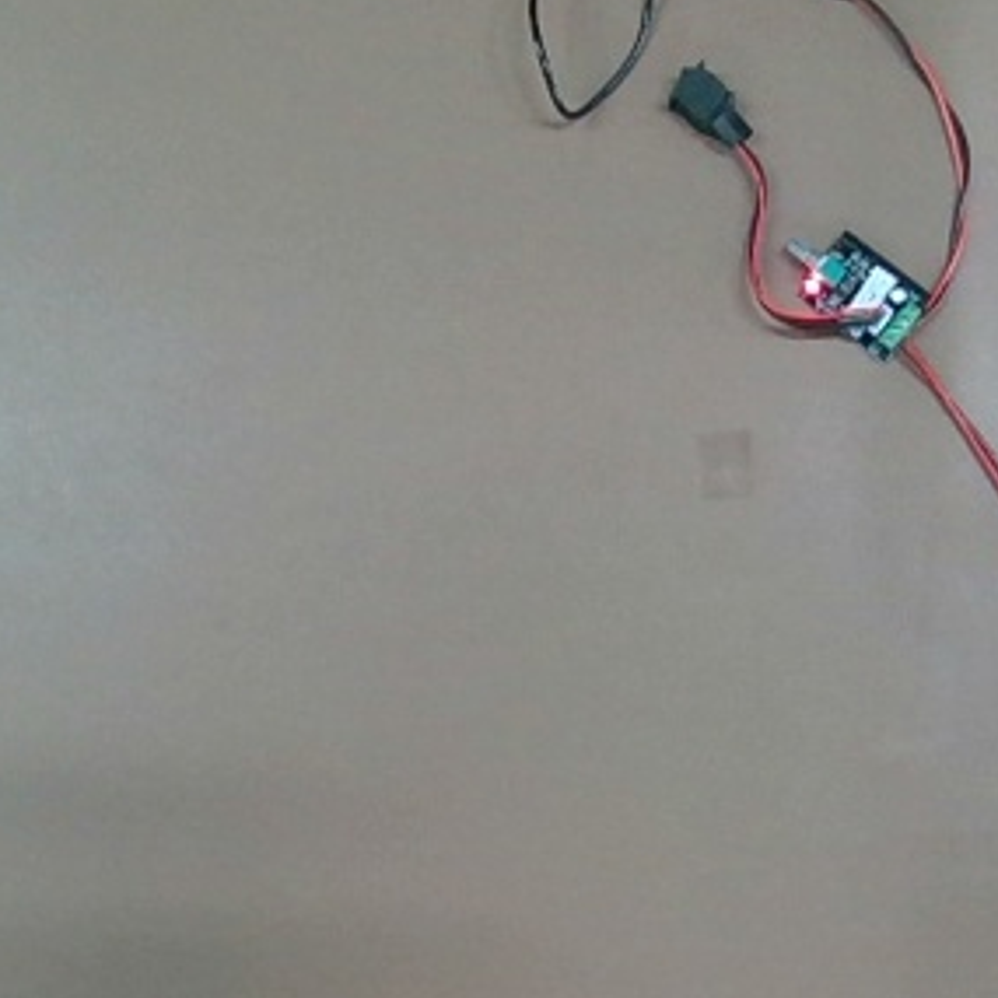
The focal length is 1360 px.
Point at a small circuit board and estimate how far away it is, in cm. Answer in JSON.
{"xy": [849, 281], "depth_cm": 59.1}
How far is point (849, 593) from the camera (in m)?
0.610
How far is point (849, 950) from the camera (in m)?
0.624
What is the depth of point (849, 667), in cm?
61.3
